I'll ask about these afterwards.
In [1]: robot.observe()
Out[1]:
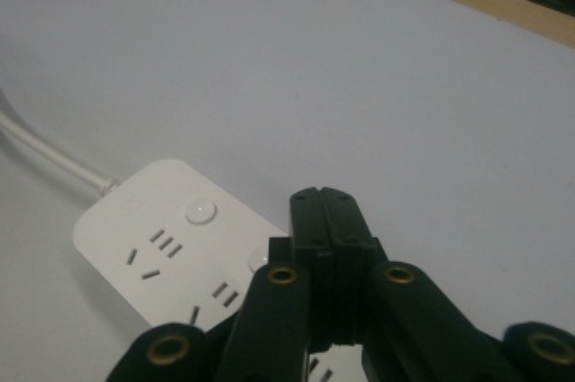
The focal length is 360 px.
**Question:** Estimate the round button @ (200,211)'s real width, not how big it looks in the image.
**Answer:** 1.5 centimetres.

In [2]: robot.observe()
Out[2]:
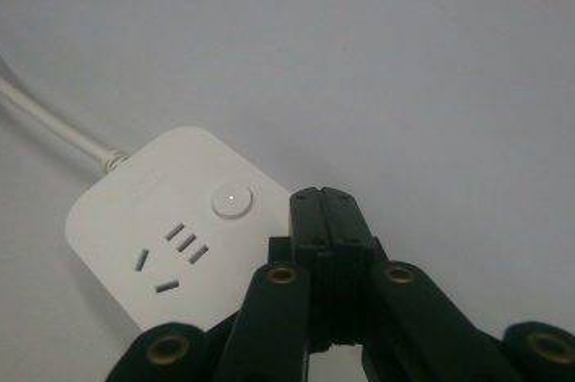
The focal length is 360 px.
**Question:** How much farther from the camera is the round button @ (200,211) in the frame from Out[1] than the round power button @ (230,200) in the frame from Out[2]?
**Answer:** 4.2 centimetres.

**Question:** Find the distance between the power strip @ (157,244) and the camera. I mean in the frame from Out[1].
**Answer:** 16.3 centimetres.

